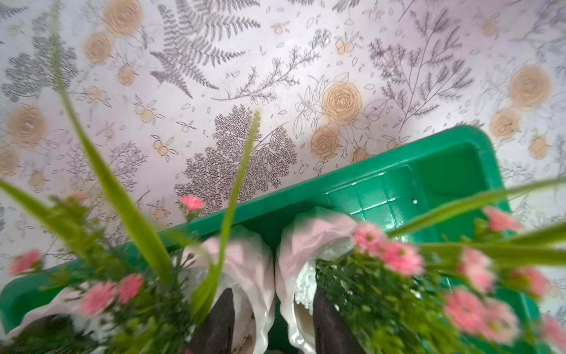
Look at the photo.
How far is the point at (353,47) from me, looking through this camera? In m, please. 0.191m
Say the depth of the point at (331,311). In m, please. 0.077m
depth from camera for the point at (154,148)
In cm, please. 19.7cm
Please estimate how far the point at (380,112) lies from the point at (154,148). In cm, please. 22.5cm
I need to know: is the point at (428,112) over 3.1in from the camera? yes
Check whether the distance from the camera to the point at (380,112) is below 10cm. no
